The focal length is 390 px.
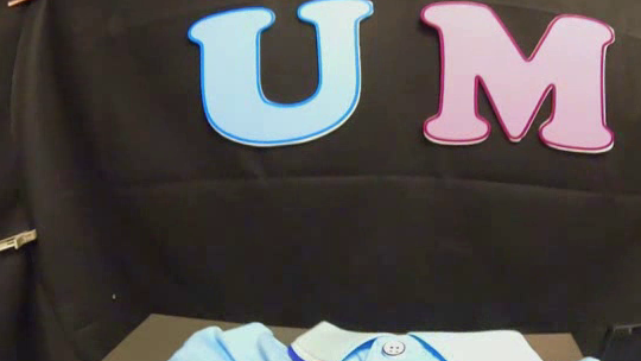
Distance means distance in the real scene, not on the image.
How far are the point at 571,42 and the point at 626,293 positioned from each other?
0.636 meters

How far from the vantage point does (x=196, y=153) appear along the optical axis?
714mm

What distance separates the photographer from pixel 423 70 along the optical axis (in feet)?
2.079

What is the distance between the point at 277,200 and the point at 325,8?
0.408 meters

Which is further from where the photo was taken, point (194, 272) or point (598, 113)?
point (194, 272)

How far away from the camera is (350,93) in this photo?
2.157ft

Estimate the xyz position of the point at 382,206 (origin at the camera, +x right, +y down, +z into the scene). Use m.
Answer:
(0.111, 0.051, 0.691)

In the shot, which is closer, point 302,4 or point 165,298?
point 302,4

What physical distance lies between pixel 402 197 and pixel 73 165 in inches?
28.21

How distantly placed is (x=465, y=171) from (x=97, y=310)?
0.916 meters

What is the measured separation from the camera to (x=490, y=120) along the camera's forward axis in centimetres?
63.2

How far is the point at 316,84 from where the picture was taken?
0.661m

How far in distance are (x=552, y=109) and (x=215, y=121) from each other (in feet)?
1.971

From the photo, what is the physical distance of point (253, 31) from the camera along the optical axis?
0.648 m

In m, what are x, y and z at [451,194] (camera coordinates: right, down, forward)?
(0.232, 0.023, 0.668)

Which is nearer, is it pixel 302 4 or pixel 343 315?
pixel 302 4

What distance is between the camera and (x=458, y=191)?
665 millimetres

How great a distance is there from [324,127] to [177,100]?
28.7 centimetres

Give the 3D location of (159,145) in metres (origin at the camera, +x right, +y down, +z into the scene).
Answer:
(-0.314, -0.093, 0.719)

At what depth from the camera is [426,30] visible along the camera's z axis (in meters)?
0.617

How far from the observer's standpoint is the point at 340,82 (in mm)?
655
